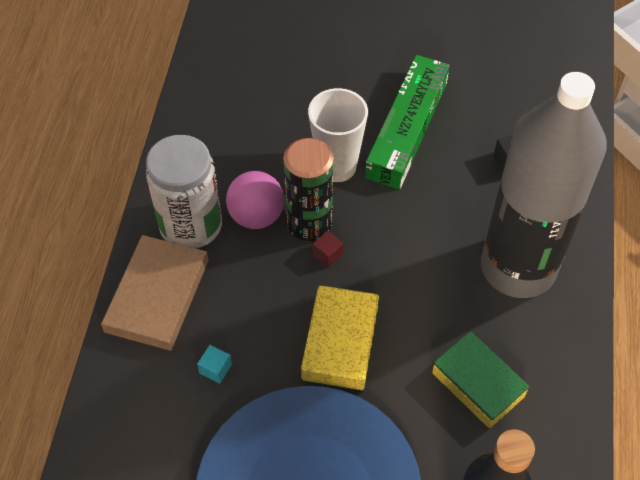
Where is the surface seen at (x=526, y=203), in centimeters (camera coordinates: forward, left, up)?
(99.2, -20.2, 3.6)

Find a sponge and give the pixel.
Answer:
[480, 379]

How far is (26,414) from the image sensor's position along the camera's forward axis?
1.829 metres

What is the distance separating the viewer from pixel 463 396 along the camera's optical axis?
1055 mm

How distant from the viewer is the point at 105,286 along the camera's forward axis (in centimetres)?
114.4

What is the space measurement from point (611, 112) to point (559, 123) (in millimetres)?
397

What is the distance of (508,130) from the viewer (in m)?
1.263

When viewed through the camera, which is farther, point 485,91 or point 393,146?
point 485,91

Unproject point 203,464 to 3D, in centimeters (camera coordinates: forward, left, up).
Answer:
(101.2, 11.7, -22.5)

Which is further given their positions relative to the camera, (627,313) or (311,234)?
(627,313)

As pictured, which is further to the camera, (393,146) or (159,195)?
(393,146)

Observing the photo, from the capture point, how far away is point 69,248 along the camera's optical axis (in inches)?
79.43

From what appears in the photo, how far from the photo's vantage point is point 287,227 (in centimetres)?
118.6

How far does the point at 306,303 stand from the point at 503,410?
247 millimetres

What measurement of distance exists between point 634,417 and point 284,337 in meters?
0.963

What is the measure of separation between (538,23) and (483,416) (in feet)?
1.912

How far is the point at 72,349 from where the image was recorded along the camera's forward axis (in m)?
1.899

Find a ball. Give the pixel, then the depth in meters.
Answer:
[255, 199], 1.133 meters

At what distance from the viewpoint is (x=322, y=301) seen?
3.591 feet
